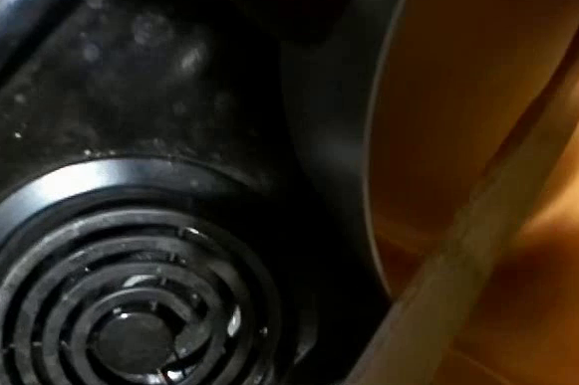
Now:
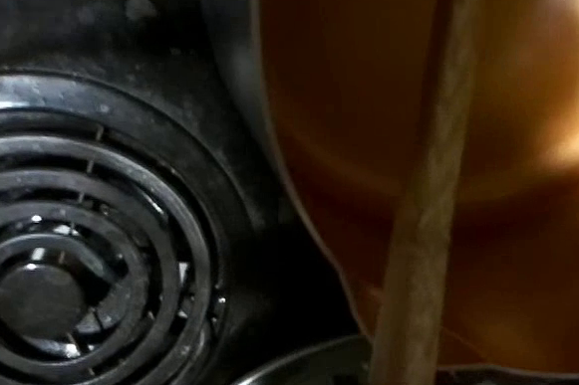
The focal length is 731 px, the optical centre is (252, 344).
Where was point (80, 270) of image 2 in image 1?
[170, 316]
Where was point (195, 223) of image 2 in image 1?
[269, 276]
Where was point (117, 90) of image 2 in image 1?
[205, 166]
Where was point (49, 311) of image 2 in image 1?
[143, 352]
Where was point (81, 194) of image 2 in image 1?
[173, 254]
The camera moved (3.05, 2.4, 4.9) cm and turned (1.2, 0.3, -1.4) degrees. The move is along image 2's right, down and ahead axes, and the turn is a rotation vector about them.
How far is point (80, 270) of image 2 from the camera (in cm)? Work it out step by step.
Same point in image 1: (170, 316)
Lens distortion: small
Without the rotation = (170, 316) rotated by (-1.2, -0.3, 1.4) degrees = (167, 329)
Disparity in x = 167 - 80 = 87 px
Pixels from centre = 167 - 252 = -85 px
Depth = (focal length × move right - pixels from centre × move ahead) / disparity = (731 × 3.05 - (-85) × 4.9) / 87 = (2229.55 - (-416.5)) / 87 = 2646.05 / 87 = 30.4 cm
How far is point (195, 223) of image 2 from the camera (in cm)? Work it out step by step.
Same point in image 1: (269, 276)
Lens distortion: small
Without the rotation = (269, 276) rotated by (-1.2, -0.3, 1.4) degrees = (267, 292)
Disparity in x = 267 - 195 = 72 px
Pixels from centre = 267 - 252 = 15 px
Depth = (focal length × move right - pixels from centre × move ahead) / disparity = (731 × 3.05 - 15 × 4.9) / 72 = (2229.55 - 73.5) / 72 = 2156.05 / 72 = 29.9 cm
